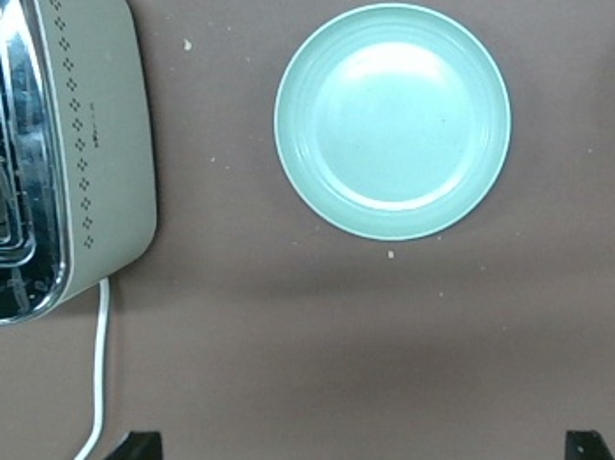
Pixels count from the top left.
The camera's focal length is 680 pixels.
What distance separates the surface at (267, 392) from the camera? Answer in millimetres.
The depth is 649 millimetres.
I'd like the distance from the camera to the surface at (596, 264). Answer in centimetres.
It's roughly 58.4 centimetres from the lens.
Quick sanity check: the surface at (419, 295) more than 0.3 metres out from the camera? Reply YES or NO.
YES
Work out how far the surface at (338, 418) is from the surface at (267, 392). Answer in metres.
They're about 0.069 metres apart.
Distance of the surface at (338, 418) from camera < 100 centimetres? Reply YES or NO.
YES
